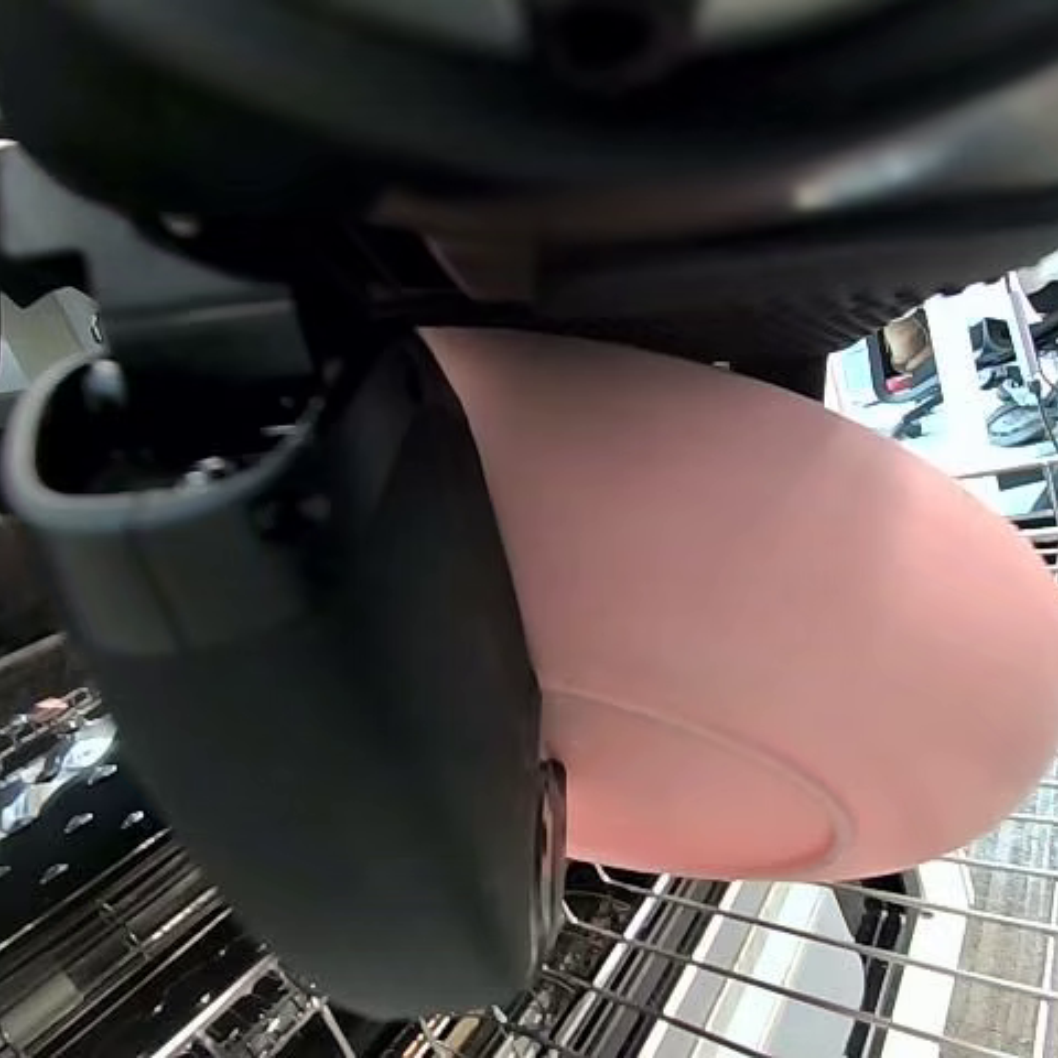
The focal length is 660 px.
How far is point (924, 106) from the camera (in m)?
0.042
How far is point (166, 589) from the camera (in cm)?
4.4
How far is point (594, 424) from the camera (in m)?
0.079
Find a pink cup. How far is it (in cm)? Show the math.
Pixel: (790, 660)
Edges: (530, 637), (991, 509)
Size in pixels = sqrt((991 - 530)^2 + (637 - 509)^2) = 478 px
Actual size ≈ 6.6 cm
Depth = focal length * actual size / size in pixels = 660 * 6.6 / 478 = 9.1 cm
